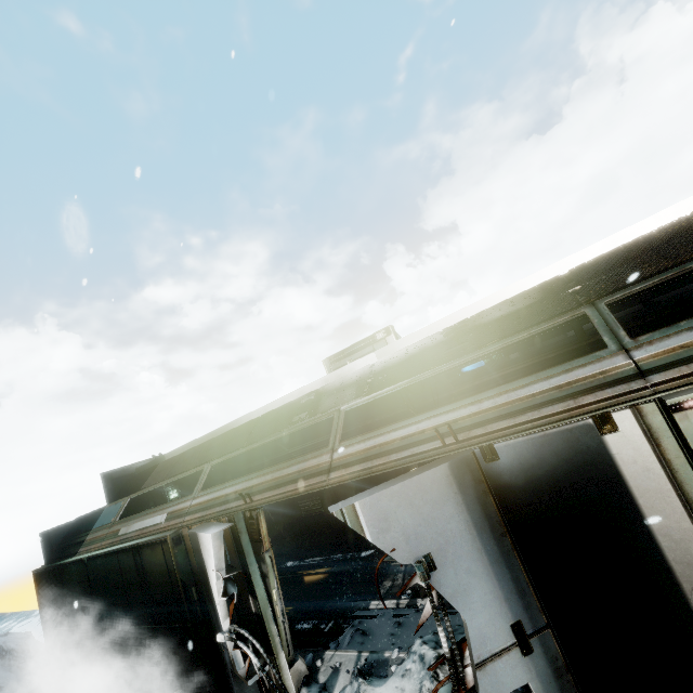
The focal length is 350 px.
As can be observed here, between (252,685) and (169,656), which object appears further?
(169,656)

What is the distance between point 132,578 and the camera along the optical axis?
22.2 feet

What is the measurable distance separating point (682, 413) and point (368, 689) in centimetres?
487

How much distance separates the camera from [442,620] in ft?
19.8

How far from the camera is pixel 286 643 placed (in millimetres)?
5242

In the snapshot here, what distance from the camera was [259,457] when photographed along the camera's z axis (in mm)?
14648

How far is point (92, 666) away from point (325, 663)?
20.5ft

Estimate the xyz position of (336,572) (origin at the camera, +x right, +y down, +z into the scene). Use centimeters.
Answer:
(-29, 641, 984)

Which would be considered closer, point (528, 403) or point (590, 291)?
point (528, 403)

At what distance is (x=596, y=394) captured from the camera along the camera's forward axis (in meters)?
3.13

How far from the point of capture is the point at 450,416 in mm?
4020

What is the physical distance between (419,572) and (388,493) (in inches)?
26.4

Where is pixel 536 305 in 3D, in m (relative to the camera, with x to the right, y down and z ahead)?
(2.84, -0.61, 5.17)

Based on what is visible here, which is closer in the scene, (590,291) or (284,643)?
(590,291)

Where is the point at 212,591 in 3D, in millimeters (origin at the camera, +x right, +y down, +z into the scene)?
(-1898, 3481, 4918)

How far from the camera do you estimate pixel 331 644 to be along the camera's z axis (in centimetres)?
652

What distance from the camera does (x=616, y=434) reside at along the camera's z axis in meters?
2.88

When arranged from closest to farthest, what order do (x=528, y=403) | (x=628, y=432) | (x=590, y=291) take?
(x=628, y=432), (x=528, y=403), (x=590, y=291)

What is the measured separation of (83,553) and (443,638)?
9377mm

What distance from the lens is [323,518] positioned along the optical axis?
566 inches

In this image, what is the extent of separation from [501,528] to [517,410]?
1127 millimetres

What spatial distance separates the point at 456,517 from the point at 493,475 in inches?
21.5

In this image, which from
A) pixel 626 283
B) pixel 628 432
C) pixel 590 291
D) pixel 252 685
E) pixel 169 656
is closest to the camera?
pixel 628 432
